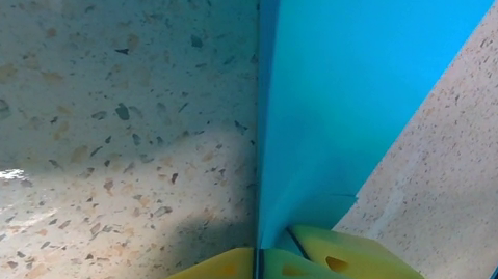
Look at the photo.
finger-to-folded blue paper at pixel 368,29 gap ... 3.6 inches
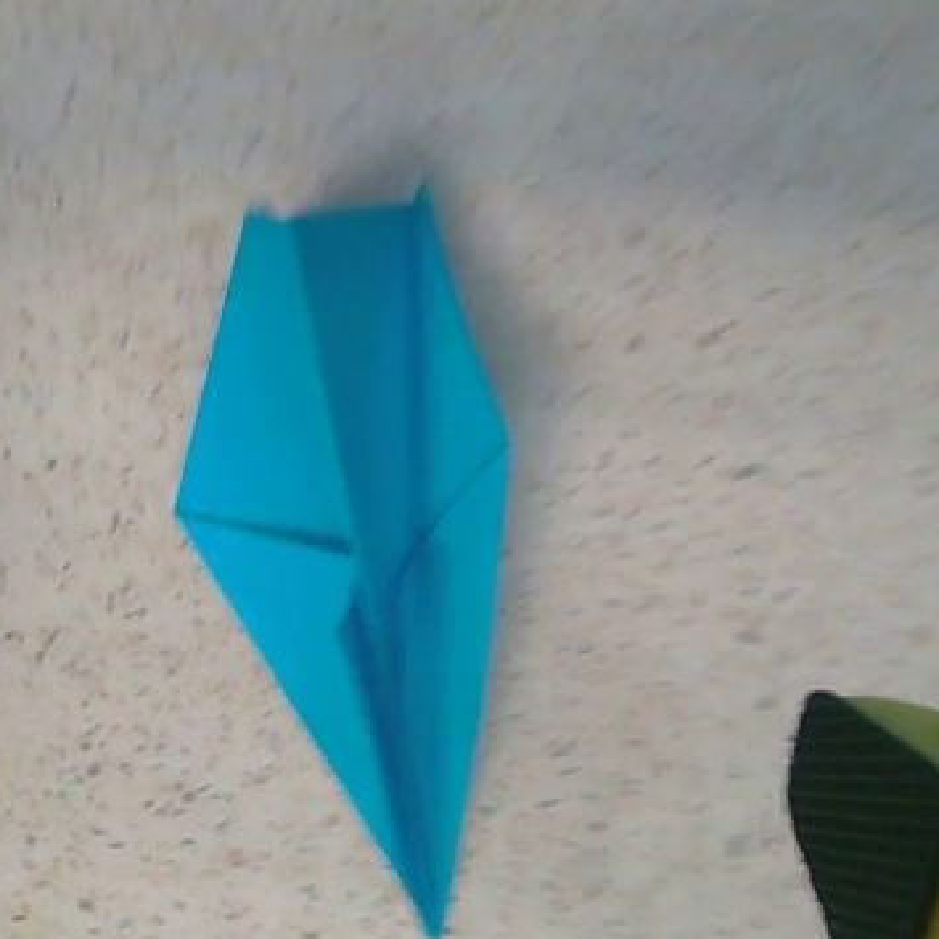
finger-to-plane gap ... 6.7 inches
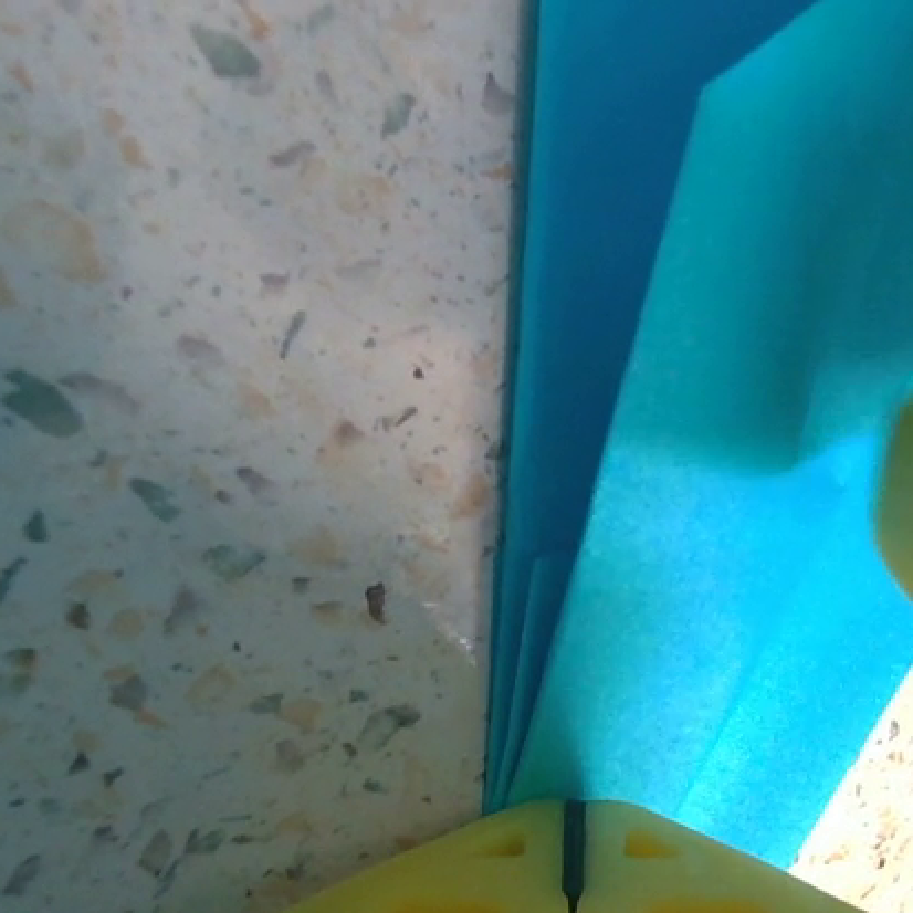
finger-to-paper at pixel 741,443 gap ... 1.8 inches
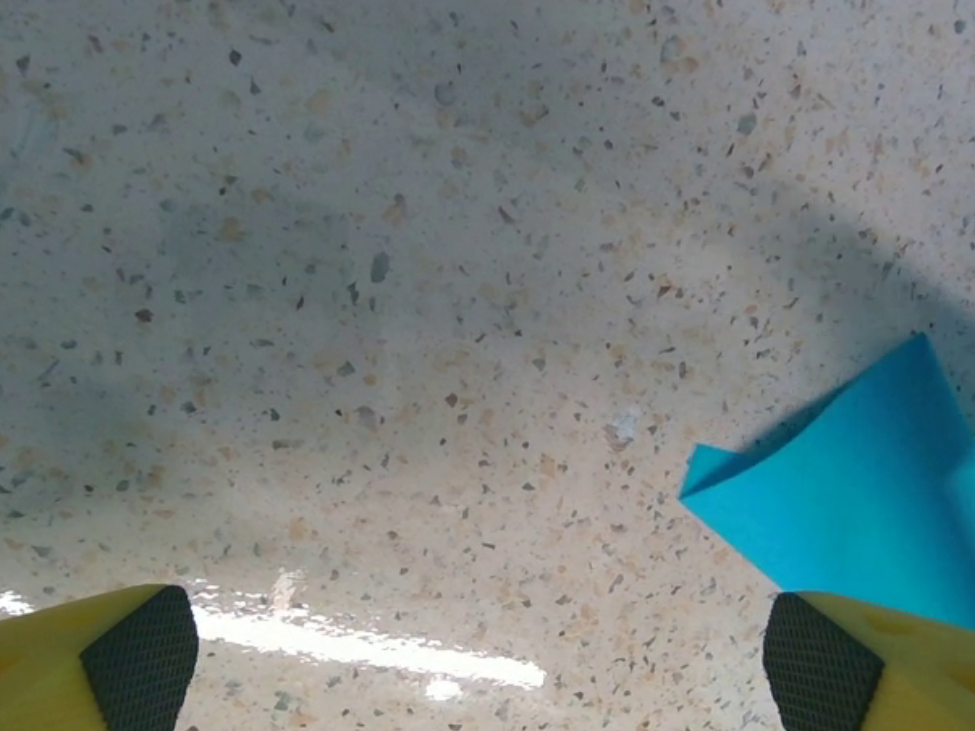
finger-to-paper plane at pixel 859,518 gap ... 5.0 inches
